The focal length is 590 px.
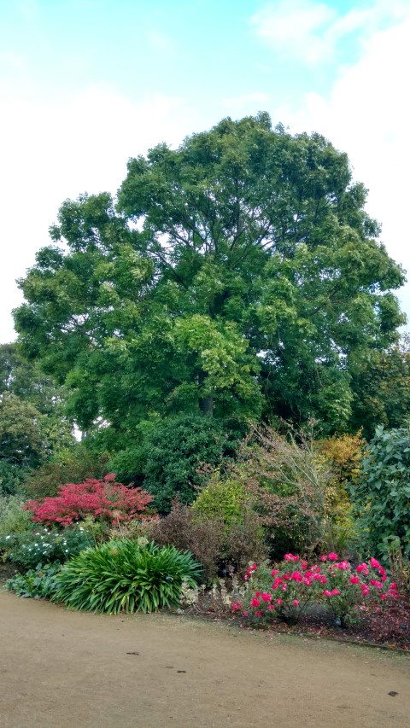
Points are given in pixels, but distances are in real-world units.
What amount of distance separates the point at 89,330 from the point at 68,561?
32.4 feet

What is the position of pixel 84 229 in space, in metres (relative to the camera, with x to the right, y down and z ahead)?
(-3.98, -4.44, 19.27)

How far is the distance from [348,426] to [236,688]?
13.5 meters

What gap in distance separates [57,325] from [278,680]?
14.8 meters

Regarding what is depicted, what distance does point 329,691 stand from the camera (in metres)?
4.86

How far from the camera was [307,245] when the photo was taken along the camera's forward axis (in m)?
16.4

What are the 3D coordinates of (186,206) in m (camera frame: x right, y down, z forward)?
(-0.55, -4.70, 17.42)

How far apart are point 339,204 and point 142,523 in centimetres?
1157

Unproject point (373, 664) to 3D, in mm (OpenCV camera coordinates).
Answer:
(1636, 2915, 5676)

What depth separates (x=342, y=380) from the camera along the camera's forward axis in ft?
51.7

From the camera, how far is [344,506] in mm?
12109

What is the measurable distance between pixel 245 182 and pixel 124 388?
6.88 meters

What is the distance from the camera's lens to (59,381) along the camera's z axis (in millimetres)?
19422

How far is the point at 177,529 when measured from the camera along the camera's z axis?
9.17 meters

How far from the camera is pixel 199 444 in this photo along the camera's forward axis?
1411cm

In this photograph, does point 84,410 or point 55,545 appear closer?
point 55,545

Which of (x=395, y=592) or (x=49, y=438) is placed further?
(x=49, y=438)

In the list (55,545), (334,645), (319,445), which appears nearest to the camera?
(334,645)

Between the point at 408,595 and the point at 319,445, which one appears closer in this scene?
the point at 408,595

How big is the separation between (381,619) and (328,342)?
1053 cm

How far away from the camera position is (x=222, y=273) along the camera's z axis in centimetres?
1667

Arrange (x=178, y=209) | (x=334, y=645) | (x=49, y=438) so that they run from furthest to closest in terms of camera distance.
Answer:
(x=49, y=438) → (x=178, y=209) → (x=334, y=645)

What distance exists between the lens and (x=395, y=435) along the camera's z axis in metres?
7.74
